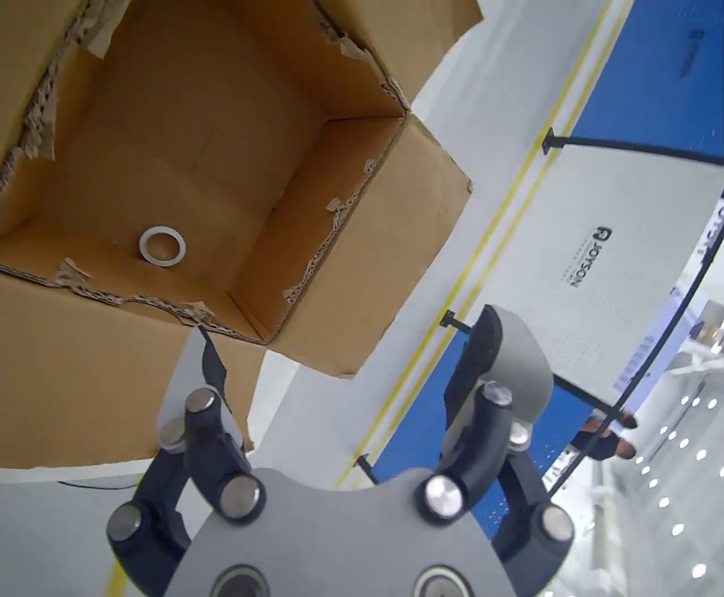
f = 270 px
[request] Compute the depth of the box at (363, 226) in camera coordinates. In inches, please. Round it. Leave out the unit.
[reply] 11
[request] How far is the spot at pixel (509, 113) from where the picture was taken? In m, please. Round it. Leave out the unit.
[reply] 1.49
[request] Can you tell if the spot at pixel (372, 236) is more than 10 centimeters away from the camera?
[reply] Yes.
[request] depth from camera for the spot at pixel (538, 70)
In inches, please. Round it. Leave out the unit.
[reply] 59
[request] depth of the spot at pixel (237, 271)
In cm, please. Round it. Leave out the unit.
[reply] 39
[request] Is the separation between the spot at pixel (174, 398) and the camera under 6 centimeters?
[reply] No.
